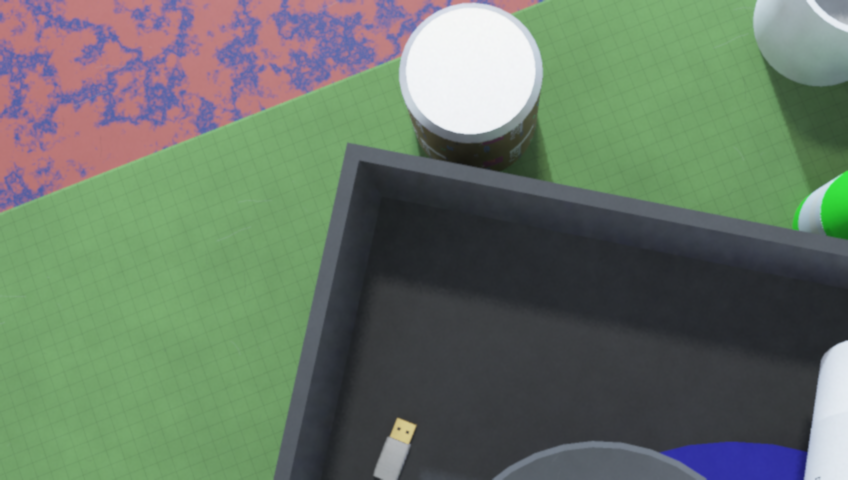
Query: Range to the can at column 472, row 86, in centimetres? Round it.
Result: 62
Query: Range to the plug at column 395, row 450, in centimetres? Round it.
Result: 70
Query: Range to pixel column 443, row 452, in centimetres? Round it.
Result: 71
